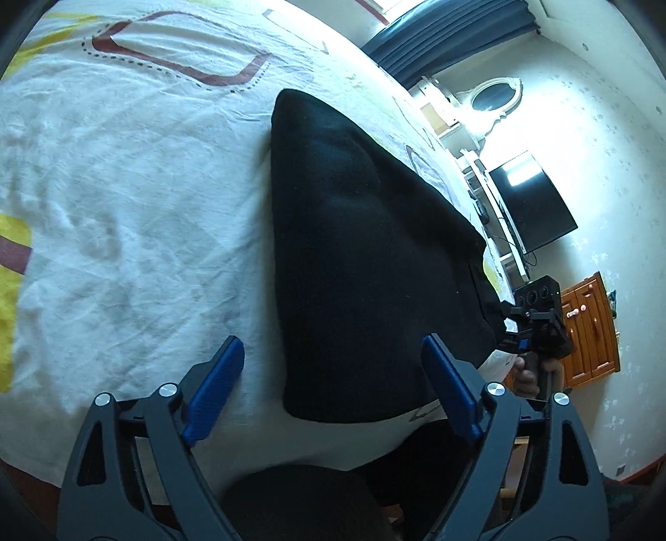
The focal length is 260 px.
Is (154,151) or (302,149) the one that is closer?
(154,151)

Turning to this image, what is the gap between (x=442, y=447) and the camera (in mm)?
244

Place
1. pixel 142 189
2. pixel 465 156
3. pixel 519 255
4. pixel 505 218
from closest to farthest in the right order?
pixel 142 189, pixel 519 255, pixel 505 218, pixel 465 156

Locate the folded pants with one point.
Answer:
[366, 266]

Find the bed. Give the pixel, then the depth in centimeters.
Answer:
(125, 208), 9.5 centimeters

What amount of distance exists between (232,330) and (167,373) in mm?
40

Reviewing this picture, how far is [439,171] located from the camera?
27.27 inches

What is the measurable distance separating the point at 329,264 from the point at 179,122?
5.80 inches

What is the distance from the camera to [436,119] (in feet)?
7.209

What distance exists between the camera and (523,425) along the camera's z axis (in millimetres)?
55

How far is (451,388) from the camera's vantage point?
85 mm

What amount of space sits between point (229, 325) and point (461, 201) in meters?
0.848

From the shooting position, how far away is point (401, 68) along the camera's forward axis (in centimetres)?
235.4

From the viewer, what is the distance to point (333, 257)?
0.139 m

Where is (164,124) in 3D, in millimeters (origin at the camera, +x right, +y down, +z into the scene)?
(-115, -99, 126)

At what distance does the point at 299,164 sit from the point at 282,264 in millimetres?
70

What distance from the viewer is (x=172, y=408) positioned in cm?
6.2

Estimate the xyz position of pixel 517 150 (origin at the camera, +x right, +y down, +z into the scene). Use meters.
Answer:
(1.825, -1.168, 1.844)
